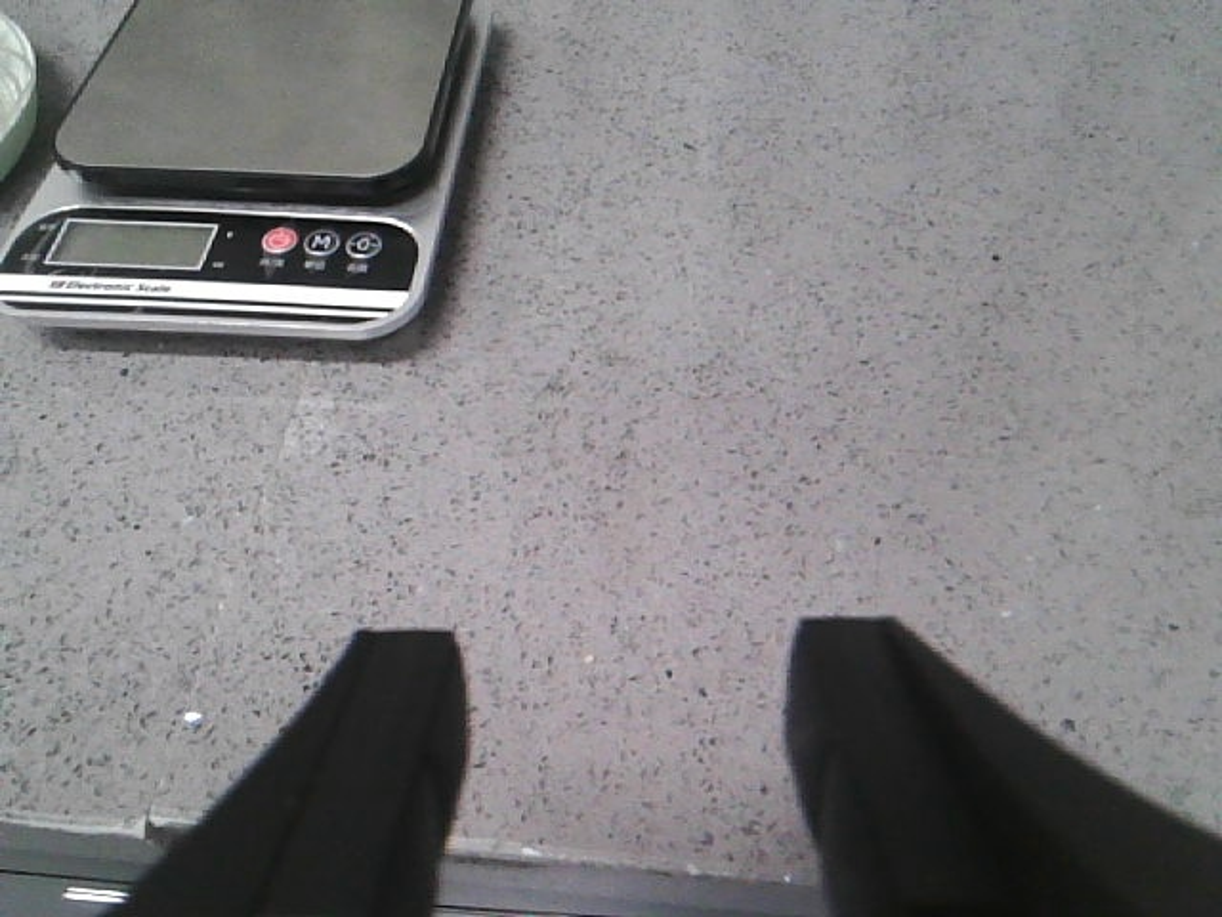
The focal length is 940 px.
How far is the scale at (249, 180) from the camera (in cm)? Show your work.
Actual span ≈ 13.7 cm
Opposite edges: (56, 155), (455, 171)
Span in pixels = √((455 - 56)² + (171 - 155)²) = 399 px
Distance = focal length × actual span / span in pixels = 940 × 13.7 / 399 = 32.3 cm
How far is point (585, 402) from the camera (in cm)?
31.0
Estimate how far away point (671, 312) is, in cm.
33.3
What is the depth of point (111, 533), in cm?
28.4
